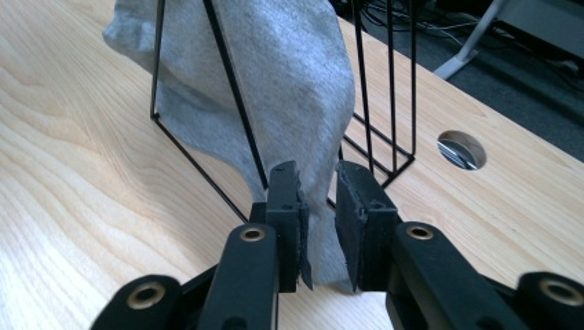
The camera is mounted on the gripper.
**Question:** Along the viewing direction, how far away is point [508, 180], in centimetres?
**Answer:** 28.5 centimetres

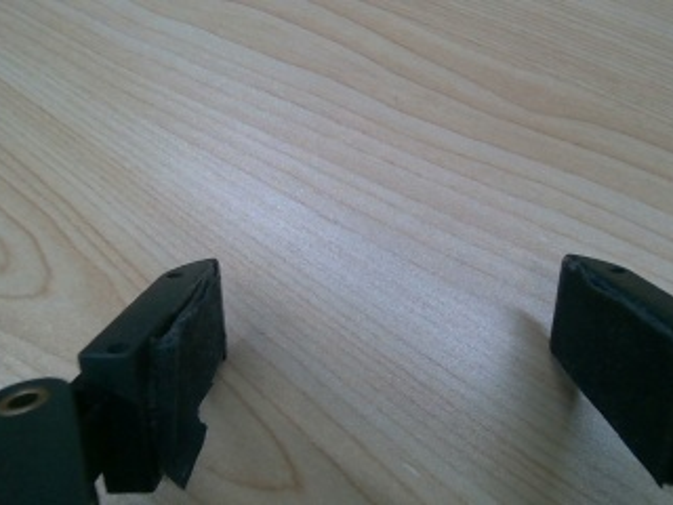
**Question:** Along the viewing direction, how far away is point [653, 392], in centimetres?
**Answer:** 6.4 centimetres

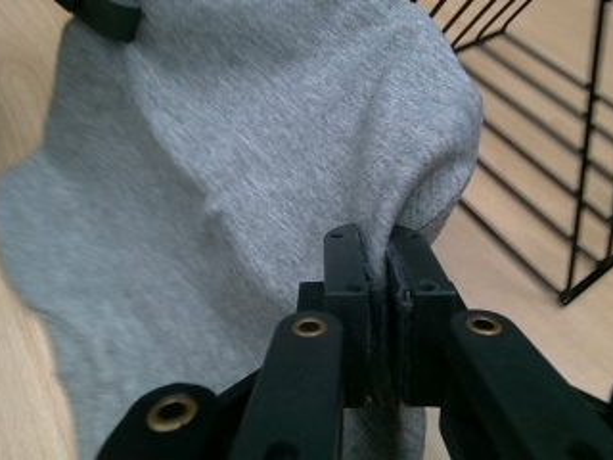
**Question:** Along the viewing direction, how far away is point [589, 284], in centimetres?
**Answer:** 20.6 centimetres

